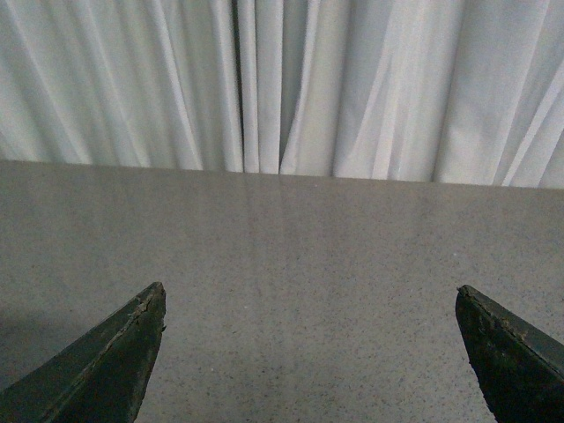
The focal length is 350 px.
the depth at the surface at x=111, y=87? roughly 64.1 cm
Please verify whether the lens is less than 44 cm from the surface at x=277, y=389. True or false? true
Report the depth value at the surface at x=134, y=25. roughly 59.7 cm
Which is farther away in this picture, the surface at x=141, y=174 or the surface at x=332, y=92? the surface at x=141, y=174
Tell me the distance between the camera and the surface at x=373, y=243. roughly 48.1 cm
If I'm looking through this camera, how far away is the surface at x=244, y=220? roughly 54.0 cm
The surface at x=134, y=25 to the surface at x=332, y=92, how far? roughly 35.9 cm
